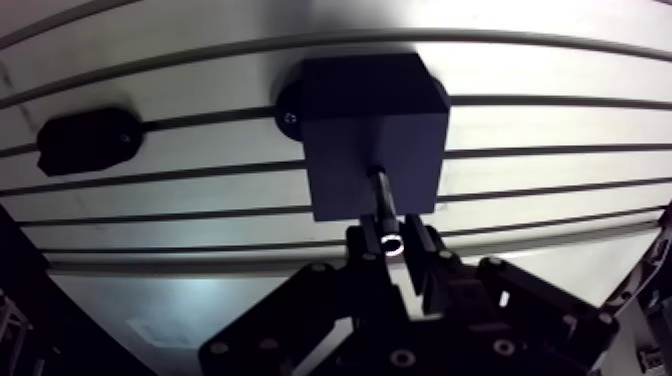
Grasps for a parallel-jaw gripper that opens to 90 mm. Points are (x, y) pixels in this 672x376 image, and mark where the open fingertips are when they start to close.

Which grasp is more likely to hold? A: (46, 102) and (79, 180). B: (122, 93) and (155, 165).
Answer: A

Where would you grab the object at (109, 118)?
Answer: [[64, 108], [96, 174]]

